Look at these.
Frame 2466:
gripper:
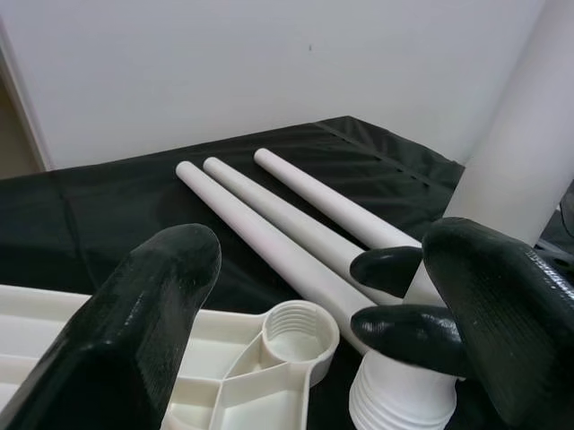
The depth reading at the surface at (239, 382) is 25.4 cm.
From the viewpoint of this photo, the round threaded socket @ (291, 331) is 28.6 cm away.
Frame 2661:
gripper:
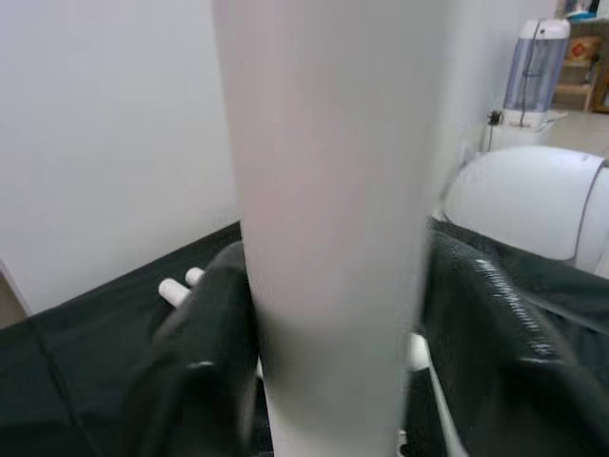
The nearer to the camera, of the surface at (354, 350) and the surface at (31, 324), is the surface at (354, 350).
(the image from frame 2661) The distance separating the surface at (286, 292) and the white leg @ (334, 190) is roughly 2.0 cm.
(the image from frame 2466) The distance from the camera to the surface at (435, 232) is 9.6 cm.
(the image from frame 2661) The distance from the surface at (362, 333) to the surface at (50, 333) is 53.7 cm.
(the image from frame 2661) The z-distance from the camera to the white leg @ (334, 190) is 5.9 cm.
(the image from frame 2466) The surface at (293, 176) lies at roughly 49.9 cm from the camera.
